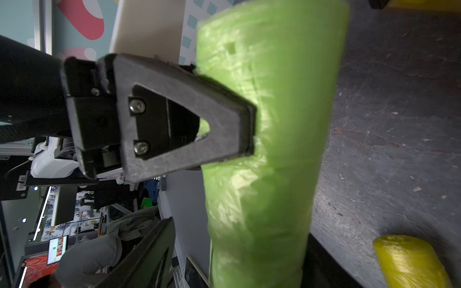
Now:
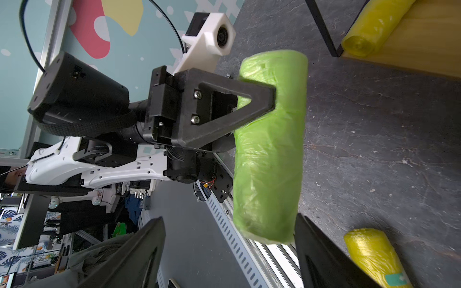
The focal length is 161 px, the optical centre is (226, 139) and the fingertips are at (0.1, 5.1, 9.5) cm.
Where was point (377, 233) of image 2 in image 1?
[421, 247]
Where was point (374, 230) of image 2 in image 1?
[416, 241]
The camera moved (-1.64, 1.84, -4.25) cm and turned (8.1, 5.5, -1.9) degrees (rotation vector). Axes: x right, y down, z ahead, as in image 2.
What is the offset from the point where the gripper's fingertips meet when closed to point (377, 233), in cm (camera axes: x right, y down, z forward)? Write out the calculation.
In image 1: (421, 247)
Lens distortion: small
Without the rotation = (421, 247) rotated by (-8.1, -5.5, 1.9) degrees = (401, 276)
Parallax in y = 276 - 233 = 43 px
Pixels from centre = 276 - 139 = 137 px
Depth = (focal length * move down - pixels from centre * move ahead) / parallax = (161 * 1.84 - 137 * (-4.25)) / 43 = (296.24 - (-582.25)) / 43 = 878.49 / 43 = 20.4 cm
Right of the camera ~ 19.1 cm
Down from the camera ~ 11.2 cm
Offset = (right, down, depth) - fingertips = (19.1, 11.2, 20.4) - (0.1, 5.1, 9.5) = (19.0, 6.1, 10.9) cm
Between the fingers? no
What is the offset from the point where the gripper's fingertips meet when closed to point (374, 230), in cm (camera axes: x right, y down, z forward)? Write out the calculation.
In image 1: (416, 241)
Lens distortion: small
Without the rotation = (416, 241) rotated by (-8.1, -5.5, 1.9) degrees = (396, 269)
Parallax in y = 269 - 230 = 39 px
Pixels from centre = 269 - 139 = 130 px
Depth = (focal length * move down - pixels from centre * move ahead) / parallax = (161 * 1.84 - 130 * (-4.25)) / 39 = (296.24 - (-552.5)) / 39 = 848.74 / 39 = 21.8 cm
Right of the camera ~ 19.9 cm
Down from the camera ~ 11.6 cm
Offset = (right, down, depth) - fingertips = (19.9, 11.6, 21.8) - (0.1, 5.1, 9.5) = (19.8, 6.5, 12.3) cm
Between the fingers? no
